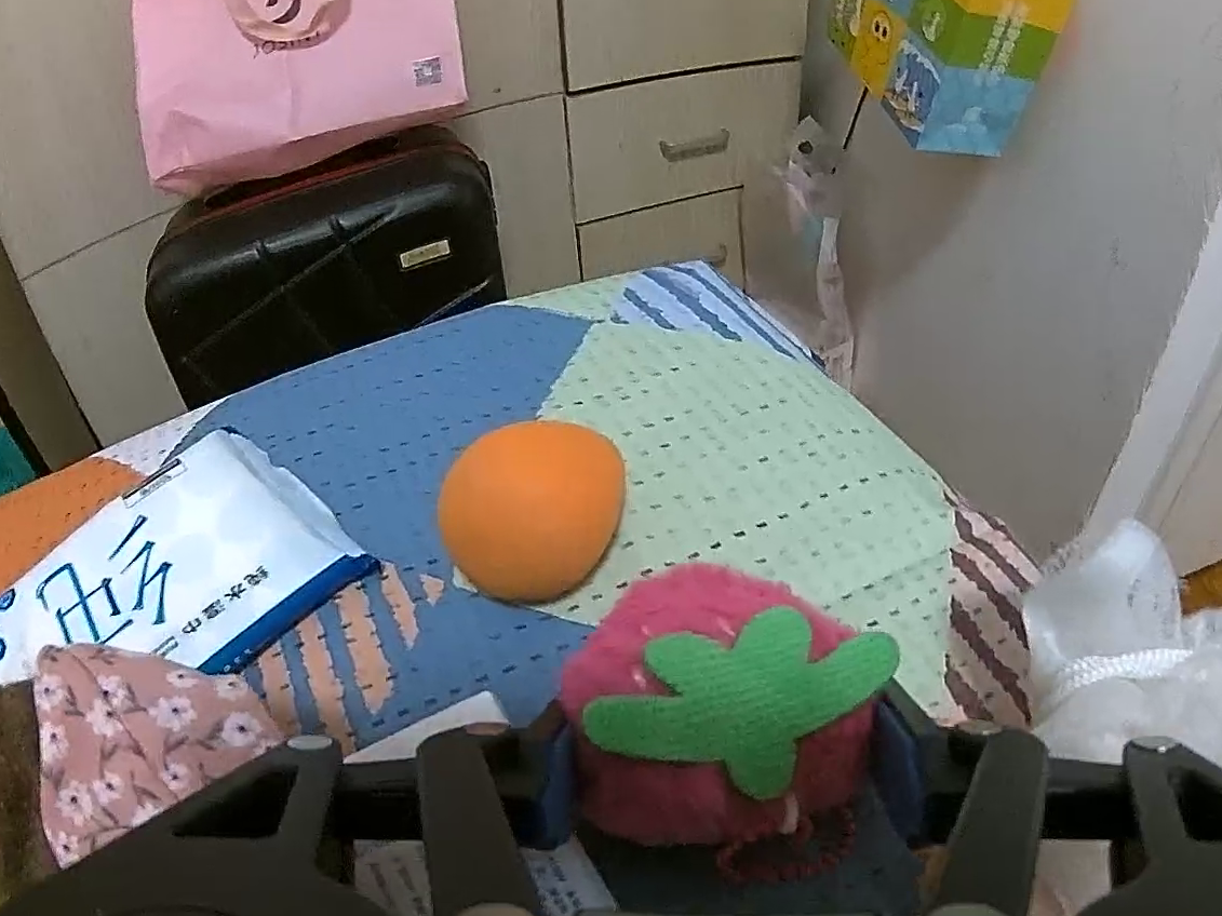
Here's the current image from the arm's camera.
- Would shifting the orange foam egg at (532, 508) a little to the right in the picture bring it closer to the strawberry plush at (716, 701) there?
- Yes
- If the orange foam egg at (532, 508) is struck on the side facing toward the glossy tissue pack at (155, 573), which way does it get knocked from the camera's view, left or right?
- Right
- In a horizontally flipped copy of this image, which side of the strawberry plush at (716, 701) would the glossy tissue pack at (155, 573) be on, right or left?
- Right
